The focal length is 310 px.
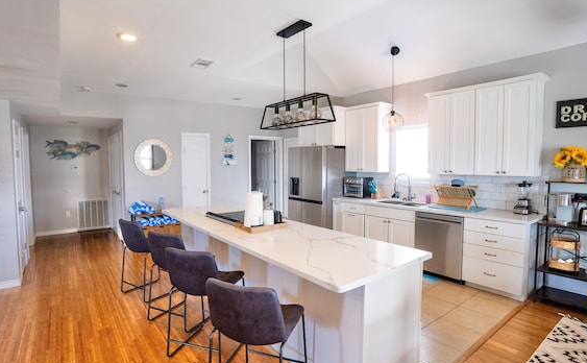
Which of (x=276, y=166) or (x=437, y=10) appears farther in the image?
(x=276, y=166)

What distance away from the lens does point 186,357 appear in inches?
91.9

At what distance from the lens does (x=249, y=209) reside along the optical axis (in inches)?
106

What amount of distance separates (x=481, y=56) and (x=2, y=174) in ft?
19.1

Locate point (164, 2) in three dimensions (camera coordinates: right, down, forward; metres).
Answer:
(-1.00, -1.37, 2.37)

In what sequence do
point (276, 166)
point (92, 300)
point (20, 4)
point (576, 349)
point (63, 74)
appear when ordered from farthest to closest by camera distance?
point (276, 166)
point (63, 74)
point (92, 300)
point (576, 349)
point (20, 4)

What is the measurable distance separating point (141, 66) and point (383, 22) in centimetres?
303

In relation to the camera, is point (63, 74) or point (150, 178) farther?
point (150, 178)

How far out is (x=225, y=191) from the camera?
6.36 m

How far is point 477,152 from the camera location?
392cm

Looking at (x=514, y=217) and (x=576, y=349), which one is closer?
(x=576, y=349)

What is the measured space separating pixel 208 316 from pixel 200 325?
23 cm

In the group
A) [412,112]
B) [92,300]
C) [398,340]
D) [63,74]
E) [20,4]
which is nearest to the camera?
[20,4]

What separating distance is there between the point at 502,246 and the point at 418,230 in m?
0.89

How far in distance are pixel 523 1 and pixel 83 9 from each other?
3.98 metres

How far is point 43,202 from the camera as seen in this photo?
617 cm

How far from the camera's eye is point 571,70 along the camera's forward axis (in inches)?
135

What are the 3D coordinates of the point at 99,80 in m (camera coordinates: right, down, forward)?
(-2.76, -1.43, 4.34)

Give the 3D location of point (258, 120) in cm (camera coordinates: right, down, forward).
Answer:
(-77, -131, 672)

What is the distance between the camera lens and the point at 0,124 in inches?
135

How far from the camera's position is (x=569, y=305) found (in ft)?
10.4

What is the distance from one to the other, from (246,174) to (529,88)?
15.6ft

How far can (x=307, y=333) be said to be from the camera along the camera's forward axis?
2.13 metres
